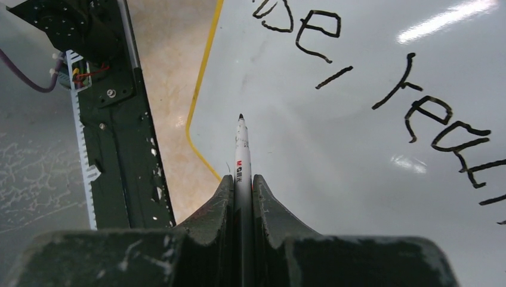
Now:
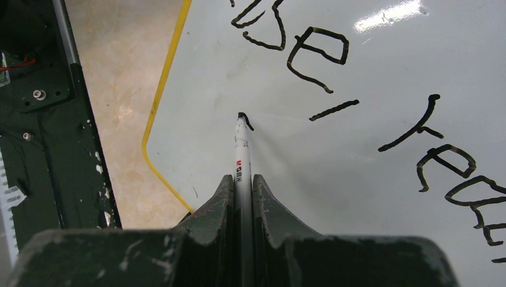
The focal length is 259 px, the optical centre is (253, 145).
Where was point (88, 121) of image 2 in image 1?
[145, 113]
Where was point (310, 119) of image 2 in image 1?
[316, 87]
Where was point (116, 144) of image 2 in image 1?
[167, 132]
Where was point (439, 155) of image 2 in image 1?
[421, 107]
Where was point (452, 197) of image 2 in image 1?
[437, 144]
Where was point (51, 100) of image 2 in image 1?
[119, 97]
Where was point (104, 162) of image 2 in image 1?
[157, 146]
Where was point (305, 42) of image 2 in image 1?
[308, 23]
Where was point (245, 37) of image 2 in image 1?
[263, 25]
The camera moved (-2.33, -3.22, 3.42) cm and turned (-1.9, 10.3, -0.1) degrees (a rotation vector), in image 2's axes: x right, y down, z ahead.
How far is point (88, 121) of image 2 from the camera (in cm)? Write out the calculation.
In image 1: (145, 113)
Lens distortion: small
Without the rotation = (145, 113) rotated by (1.9, -10.3, 0.1) degrees = (85, 100)
Disparity in y = 100 - 121 = -21 px
Pixels from centre = 100 - 145 = -45 px
Depth = (focal length * move down - pixels from centre * move ahead) / disparity = (259 * (-3.22) - (-45) * 3.42) / (-21) = (-833.98 - (-153.9)) / (-21) = -680.08 / (-21) = 32.4 cm
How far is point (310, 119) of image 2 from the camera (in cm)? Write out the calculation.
In image 1: (316, 87)
Lens distortion: small
Without the rotation = (316, 87) rotated by (1.9, -10.3, 0.1) degrees = (269, 80)
Disparity in x = 269 - 310 = -41 px
Pixels from centre = 269 - 253 = 16 px
Depth = (focal length * move right - pixels from centre * move ahead) / disparity = (259 * (-2.33) - 16 * 3.42) / (-41) = (-603.47 - 54.72) / (-41) = -658.19 / (-41) = 16.1 cm
